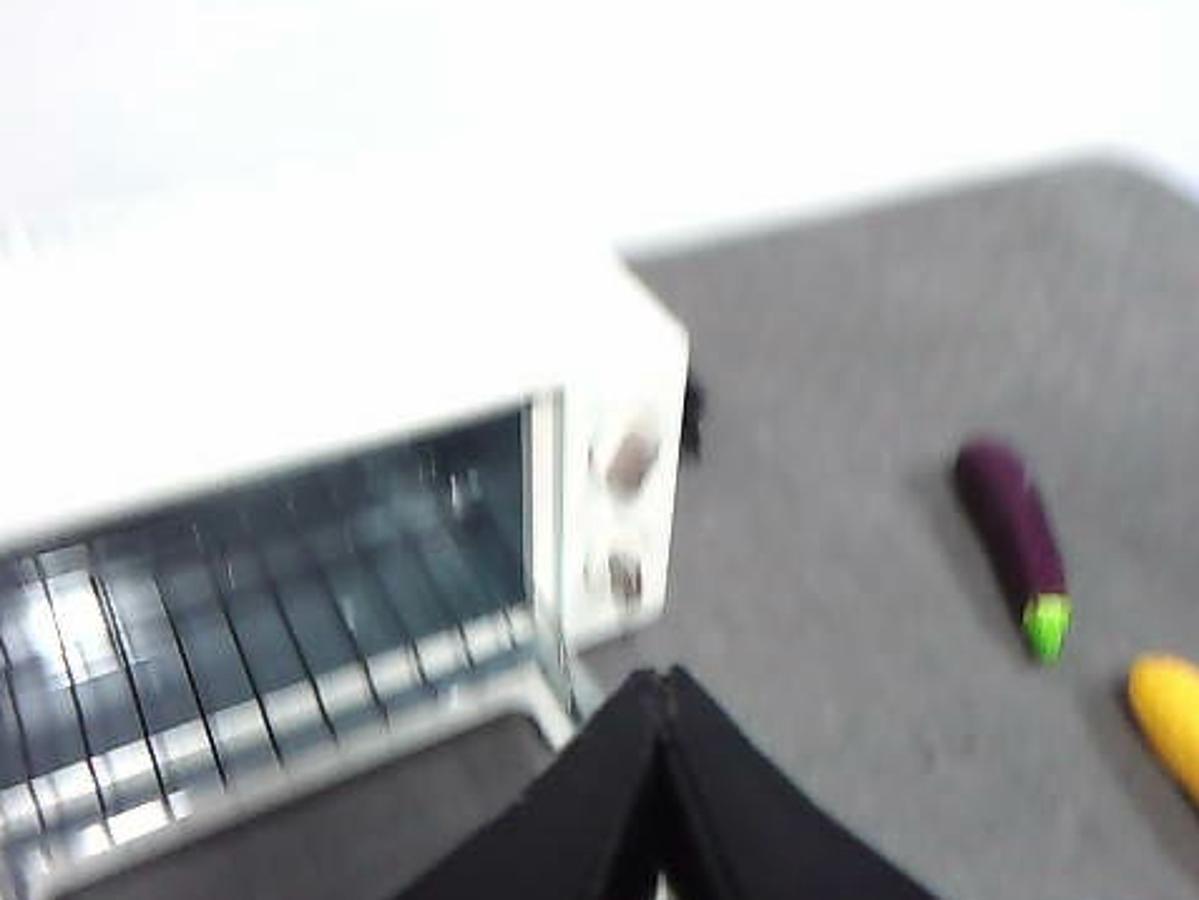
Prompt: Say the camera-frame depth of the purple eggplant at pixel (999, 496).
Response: ~705mm

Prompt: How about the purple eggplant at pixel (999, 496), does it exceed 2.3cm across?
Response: Yes

